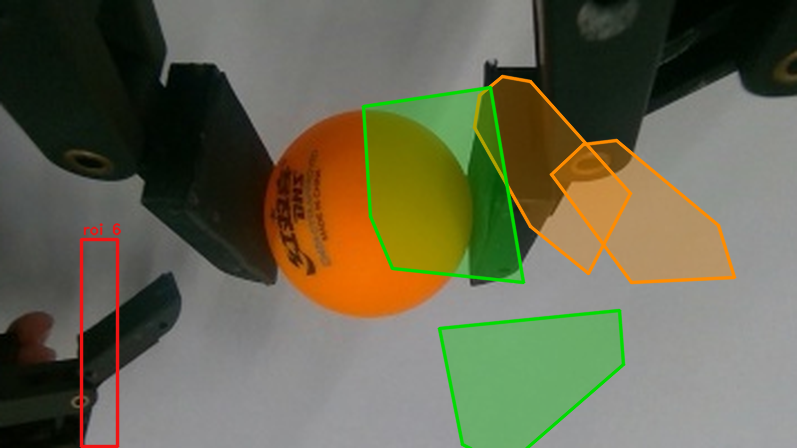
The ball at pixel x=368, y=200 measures 37 millimetres across.
